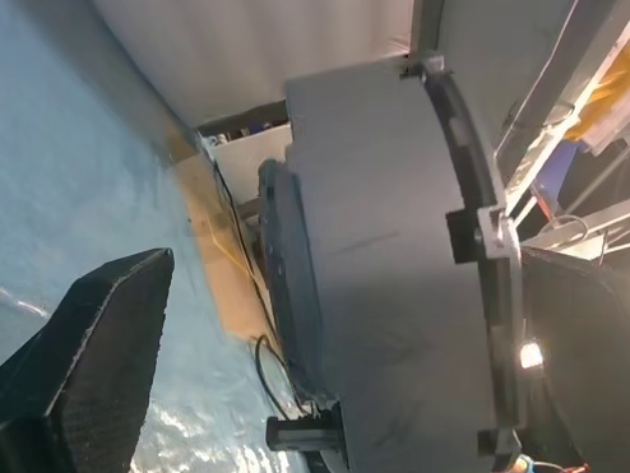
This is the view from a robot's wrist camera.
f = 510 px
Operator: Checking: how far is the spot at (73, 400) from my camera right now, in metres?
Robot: 0.062 m
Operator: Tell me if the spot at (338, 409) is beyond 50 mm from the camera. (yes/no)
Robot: Yes
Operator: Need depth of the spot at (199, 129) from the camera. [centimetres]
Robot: 95.7 cm
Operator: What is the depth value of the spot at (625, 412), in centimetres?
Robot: 7.2 cm
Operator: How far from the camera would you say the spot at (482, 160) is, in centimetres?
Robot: 9.3 cm
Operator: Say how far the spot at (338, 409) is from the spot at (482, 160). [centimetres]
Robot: 5.6 cm
